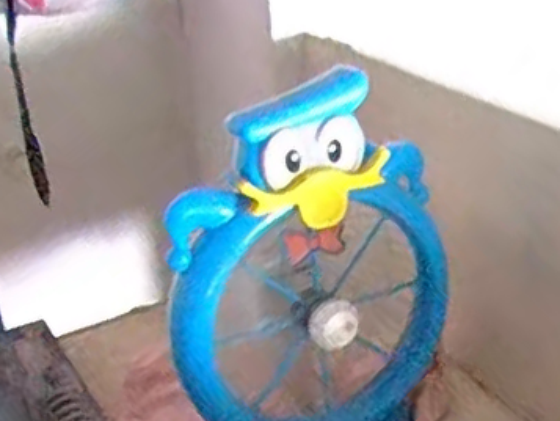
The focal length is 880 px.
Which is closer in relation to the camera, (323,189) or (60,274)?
(323,189)

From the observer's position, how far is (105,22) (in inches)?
42.70

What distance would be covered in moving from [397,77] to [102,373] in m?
0.431

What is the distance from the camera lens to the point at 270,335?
0.697 meters

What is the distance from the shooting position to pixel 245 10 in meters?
1.287

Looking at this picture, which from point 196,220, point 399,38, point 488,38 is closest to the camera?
point 196,220

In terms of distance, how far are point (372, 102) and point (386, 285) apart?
0.153m

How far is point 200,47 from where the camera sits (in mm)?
1273

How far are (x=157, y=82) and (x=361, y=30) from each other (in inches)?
11.96

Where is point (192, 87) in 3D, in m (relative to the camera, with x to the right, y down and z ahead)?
(-0.128, -0.179, 1.311)

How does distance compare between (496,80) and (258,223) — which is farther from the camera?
(496,80)

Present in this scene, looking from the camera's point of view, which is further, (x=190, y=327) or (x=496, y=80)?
(x=496, y=80)

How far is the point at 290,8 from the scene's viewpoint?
98.1 centimetres

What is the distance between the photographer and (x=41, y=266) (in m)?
1.458

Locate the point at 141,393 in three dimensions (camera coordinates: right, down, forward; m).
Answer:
(-0.129, 0.171, 0.824)

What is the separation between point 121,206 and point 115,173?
0.275ft

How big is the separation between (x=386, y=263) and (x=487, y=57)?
76.8 centimetres

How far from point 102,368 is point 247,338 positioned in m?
0.276

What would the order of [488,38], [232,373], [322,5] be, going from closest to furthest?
[232,373], [322,5], [488,38]

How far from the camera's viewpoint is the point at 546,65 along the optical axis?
58.78 inches

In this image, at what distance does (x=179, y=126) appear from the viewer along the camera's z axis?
4.456ft

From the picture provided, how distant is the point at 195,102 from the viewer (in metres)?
1.346

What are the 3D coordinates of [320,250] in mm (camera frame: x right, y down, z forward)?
(31, 31, 675)
